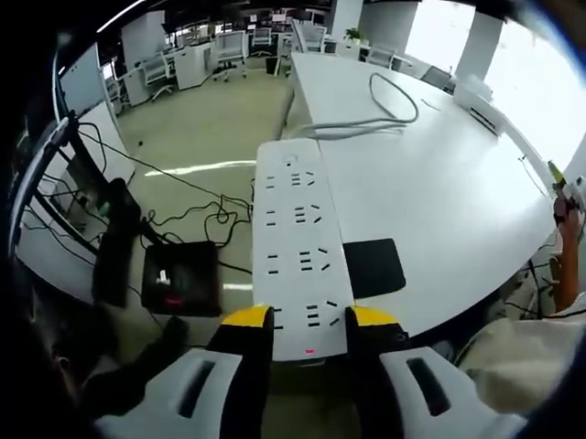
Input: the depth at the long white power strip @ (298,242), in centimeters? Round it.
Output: 15 centimeters
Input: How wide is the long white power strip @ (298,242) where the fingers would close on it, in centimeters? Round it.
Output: 7 centimeters
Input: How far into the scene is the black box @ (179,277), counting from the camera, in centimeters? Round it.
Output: 75 centimeters
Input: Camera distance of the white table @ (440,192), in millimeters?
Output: 228 millimeters
